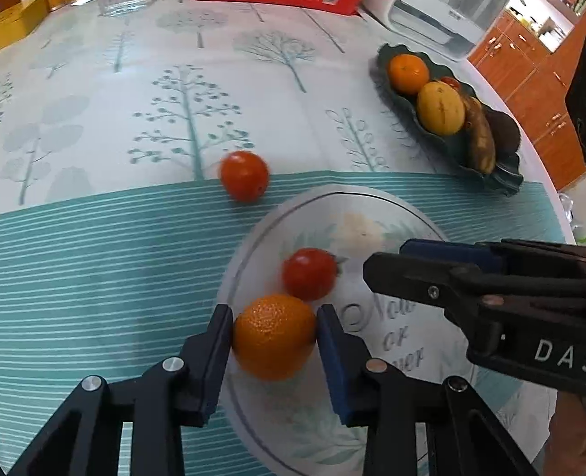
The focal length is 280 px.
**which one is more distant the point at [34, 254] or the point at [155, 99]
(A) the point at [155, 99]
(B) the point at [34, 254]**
A

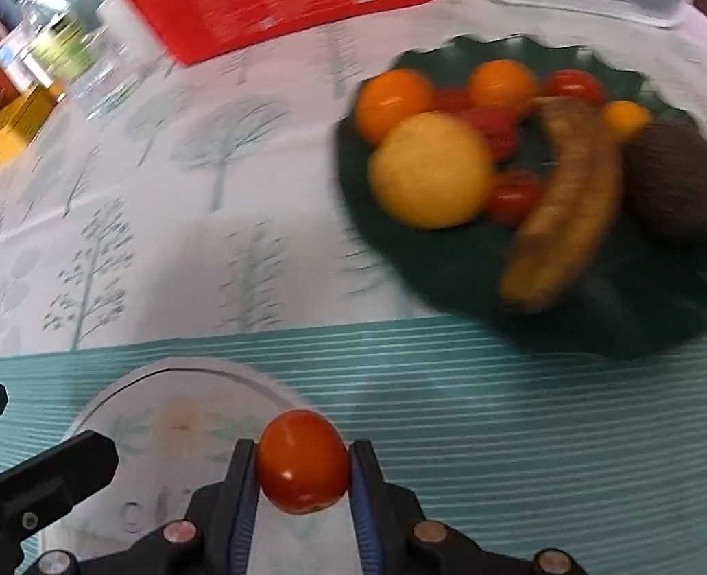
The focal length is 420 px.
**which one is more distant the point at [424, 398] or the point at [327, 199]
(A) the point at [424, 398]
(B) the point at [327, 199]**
B

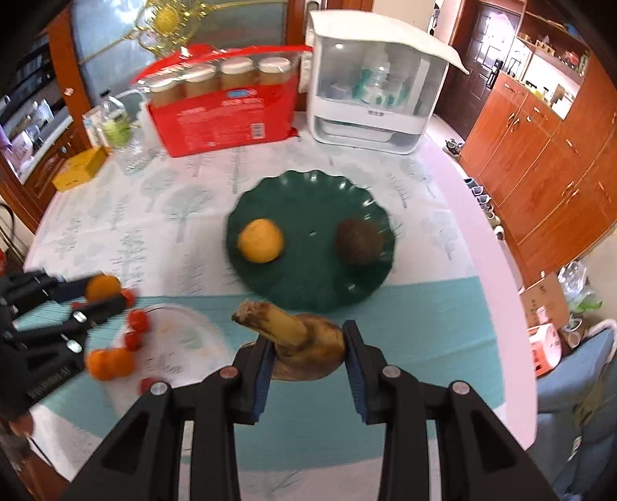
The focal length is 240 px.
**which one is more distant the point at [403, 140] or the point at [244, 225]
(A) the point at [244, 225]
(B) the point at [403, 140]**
B

